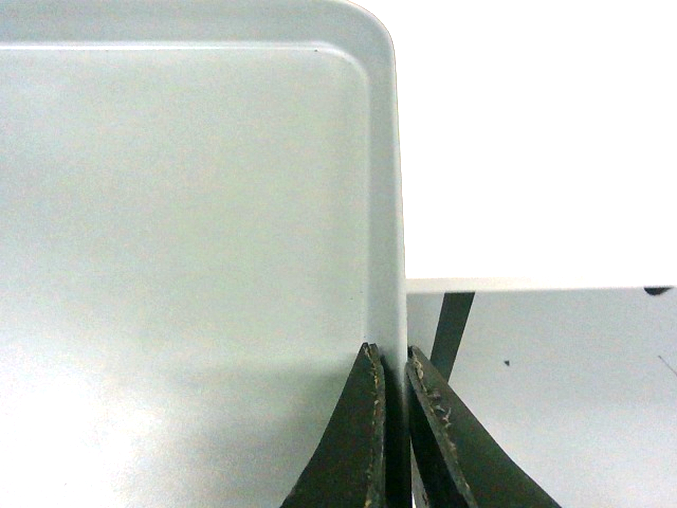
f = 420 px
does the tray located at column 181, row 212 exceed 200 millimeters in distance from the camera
No.
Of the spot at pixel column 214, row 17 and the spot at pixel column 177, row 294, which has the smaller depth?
The spot at pixel column 177, row 294.
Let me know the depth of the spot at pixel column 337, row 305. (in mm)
117 millimeters.
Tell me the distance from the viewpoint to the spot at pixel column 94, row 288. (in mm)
116 millimeters.
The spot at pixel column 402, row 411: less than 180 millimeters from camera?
Yes.
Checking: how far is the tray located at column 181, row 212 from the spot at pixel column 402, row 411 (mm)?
87 millimeters.
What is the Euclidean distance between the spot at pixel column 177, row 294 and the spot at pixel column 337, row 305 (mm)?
44 millimeters.
